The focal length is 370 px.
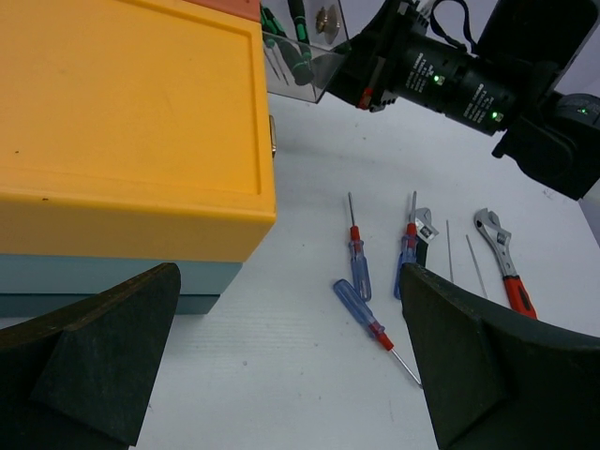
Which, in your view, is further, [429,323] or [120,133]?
[120,133]

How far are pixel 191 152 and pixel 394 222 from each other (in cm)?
40.1

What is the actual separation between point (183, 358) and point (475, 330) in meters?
0.335

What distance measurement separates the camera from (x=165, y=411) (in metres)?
0.337

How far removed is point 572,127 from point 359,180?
30.4cm

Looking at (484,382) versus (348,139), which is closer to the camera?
(484,382)

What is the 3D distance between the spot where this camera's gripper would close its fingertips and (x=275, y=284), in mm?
288

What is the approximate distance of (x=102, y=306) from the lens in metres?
0.096

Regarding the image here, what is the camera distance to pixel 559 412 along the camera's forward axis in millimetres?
61

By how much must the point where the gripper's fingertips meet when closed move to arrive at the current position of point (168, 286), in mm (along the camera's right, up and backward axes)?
(-45, -5, 12)

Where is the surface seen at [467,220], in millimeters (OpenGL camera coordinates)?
(276, 15, -610)

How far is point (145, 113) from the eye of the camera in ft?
0.637

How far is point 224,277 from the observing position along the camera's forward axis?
0.279 metres

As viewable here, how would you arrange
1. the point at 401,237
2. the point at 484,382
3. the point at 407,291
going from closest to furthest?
the point at 484,382
the point at 407,291
the point at 401,237

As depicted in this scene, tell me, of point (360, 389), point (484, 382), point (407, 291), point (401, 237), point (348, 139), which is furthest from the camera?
point (348, 139)

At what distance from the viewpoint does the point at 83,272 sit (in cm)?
24.3

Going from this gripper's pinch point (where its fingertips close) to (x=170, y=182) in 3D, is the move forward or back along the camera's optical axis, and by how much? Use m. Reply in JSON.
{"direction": "forward", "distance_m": 0.034}

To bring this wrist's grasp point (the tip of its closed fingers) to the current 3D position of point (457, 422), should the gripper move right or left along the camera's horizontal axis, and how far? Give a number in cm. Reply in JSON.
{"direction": "right", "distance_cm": 4.7}

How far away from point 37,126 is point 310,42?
26.2 centimetres

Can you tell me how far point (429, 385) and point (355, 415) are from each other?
32.5 cm

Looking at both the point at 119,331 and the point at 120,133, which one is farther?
the point at 120,133

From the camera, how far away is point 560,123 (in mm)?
281

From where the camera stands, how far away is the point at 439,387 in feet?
0.356

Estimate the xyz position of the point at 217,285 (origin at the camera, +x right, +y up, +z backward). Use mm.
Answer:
(-69, -45, -297)

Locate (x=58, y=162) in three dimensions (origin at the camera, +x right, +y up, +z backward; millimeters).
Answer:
(-112, 31, -167)

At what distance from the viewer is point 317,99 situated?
0.359 metres

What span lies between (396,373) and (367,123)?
0.396 meters
